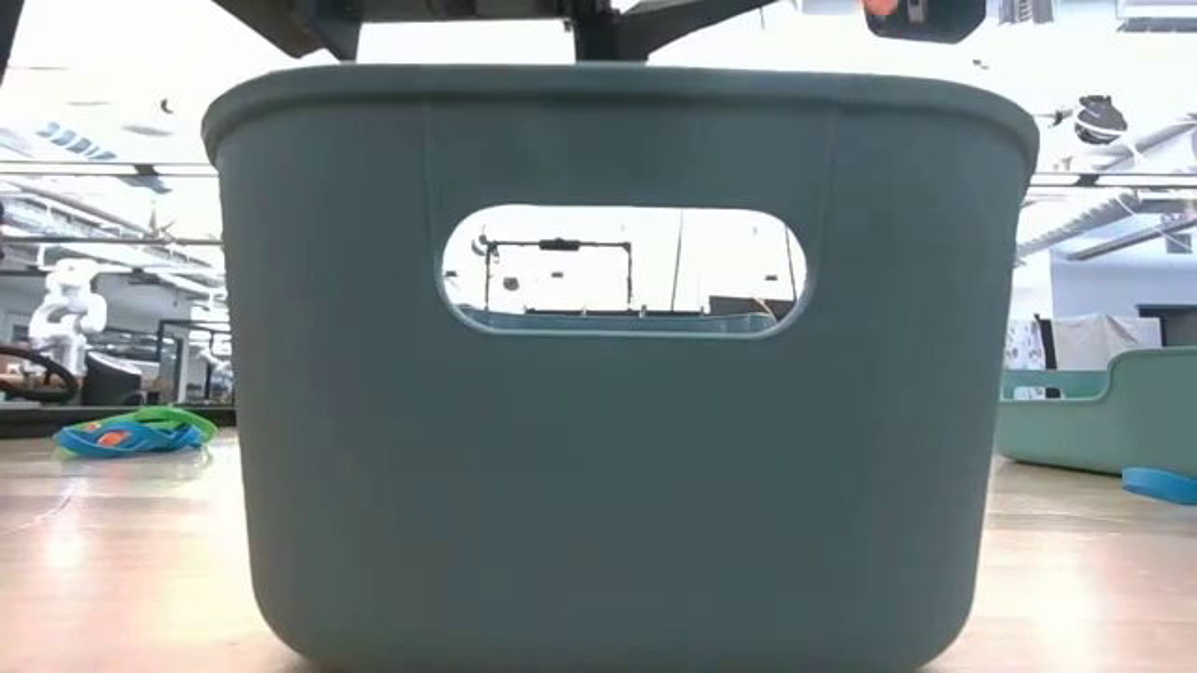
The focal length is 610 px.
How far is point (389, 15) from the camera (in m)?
0.288
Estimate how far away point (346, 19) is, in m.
0.291
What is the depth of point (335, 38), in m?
0.284
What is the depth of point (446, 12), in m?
0.268
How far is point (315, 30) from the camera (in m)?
0.273
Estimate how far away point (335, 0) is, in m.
0.281
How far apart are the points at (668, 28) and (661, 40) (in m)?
0.005
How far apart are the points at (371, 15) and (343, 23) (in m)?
0.014
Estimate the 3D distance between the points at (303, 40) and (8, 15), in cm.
23.3
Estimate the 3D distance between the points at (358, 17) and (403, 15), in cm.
2.4
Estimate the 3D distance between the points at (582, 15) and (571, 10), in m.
0.007
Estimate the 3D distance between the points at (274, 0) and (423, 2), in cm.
7.8
